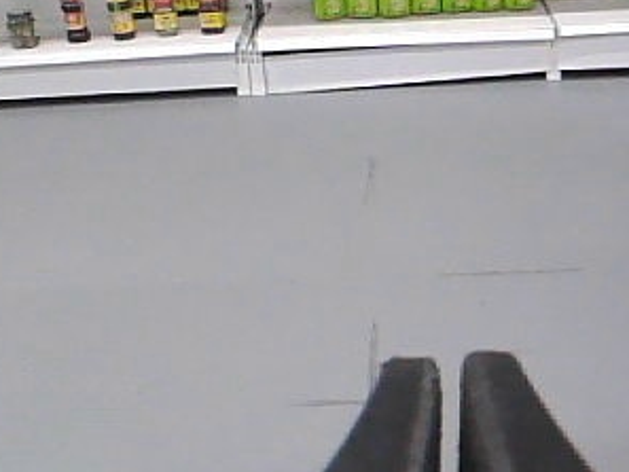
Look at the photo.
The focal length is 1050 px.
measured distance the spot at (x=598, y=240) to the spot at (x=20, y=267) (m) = 1.21
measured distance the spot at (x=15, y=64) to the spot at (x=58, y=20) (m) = 0.33
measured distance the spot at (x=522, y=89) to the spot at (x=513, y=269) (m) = 1.09
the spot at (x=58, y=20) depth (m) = 3.42
